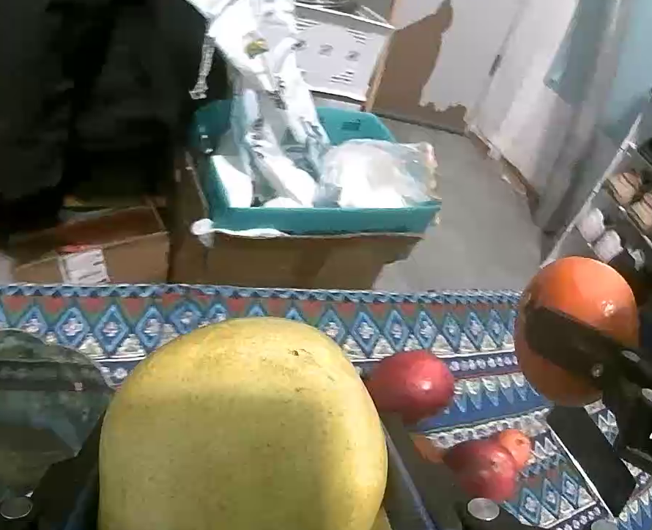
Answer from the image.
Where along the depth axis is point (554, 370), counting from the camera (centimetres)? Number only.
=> 15.1
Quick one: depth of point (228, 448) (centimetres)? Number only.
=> 7.1
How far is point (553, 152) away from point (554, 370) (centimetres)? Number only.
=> 181.5
